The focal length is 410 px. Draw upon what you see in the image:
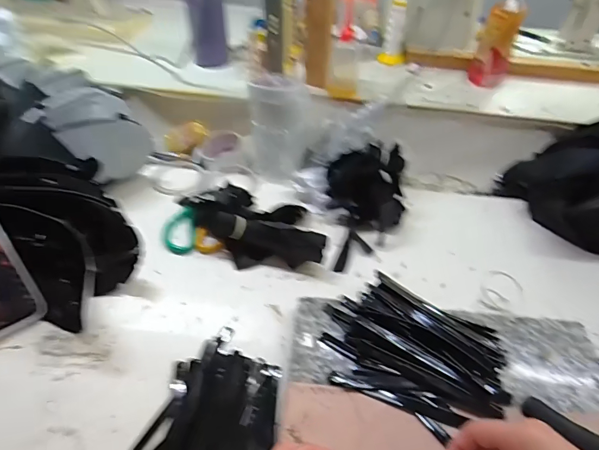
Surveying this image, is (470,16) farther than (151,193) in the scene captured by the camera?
Yes

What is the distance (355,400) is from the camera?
444 mm

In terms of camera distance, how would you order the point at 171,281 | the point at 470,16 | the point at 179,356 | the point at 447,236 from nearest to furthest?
1. the point at 179,356
2. the point at 171,281
3. the point at 447,236
4. the point at 470,16

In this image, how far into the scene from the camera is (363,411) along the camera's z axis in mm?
434

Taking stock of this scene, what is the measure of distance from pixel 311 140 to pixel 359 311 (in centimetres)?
34.7

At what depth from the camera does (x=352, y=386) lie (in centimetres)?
45.5

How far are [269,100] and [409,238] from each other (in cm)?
33.1

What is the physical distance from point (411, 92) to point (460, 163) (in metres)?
0.179

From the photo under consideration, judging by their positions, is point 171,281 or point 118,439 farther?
point 171,281

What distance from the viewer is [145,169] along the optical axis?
76.8 cm

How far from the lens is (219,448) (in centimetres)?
41.3

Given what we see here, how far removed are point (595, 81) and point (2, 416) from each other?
3.983ft

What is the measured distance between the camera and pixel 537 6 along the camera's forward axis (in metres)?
0.982

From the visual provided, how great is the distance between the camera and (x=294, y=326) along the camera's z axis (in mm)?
531

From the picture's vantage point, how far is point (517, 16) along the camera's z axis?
0.787 meters

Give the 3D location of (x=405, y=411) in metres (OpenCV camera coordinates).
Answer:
(0.116, 0.203, 0.429)

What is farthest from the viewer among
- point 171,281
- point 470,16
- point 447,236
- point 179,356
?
point 470,16

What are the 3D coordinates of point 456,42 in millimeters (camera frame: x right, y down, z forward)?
(344, -395, 920)

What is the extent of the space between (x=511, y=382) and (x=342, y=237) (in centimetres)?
31.4

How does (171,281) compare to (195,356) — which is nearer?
(195,356)

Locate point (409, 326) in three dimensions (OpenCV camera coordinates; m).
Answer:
(0.136, 0.126, 0.494)

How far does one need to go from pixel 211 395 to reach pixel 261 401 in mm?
56

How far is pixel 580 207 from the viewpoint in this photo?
2.146ft
